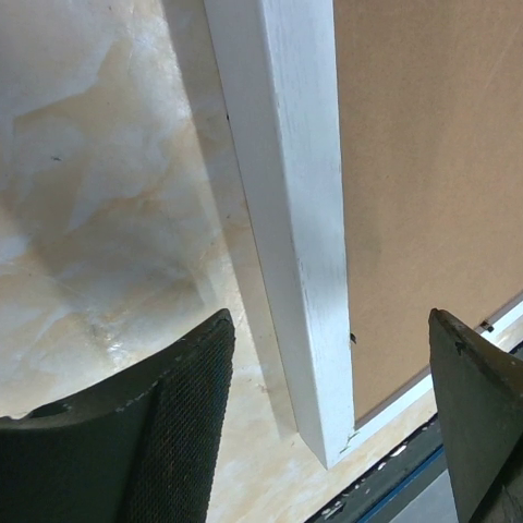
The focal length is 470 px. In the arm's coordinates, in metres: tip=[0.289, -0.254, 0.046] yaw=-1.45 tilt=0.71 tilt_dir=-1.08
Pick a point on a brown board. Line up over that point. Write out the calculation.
Brown board: pixel (522, 104)
Where the gripper would land: (318, 310)
Offset right in the image: about 0.101 m
Offset up in the image: about 0.046 m
Image right, in the arm's axes = (cos(yaw), sin(yaw)) = (cos(-1.45), sin(-1.45)) = (0.121, -0.993)
Image up, in the arm's axes = (-sin(yaw), cos(yaw)) = (0.993, 0.121)
Move = offset right * image right + offset up * image up = 0.101 * (0.121, -0.993) + 0.046 * (0.993, 0.121) = (0.058, -0.095) m
Goal = tip + move = (0.289, -0.254) + (0.058, -0.095) = (0.347, -0.349) m
Distance to move = sqrt(0.058^2 + (-0.095)^2) = 0.111 m
Lined up to begin with (within 0.02 m)? 0.111 >= 0.02, so no
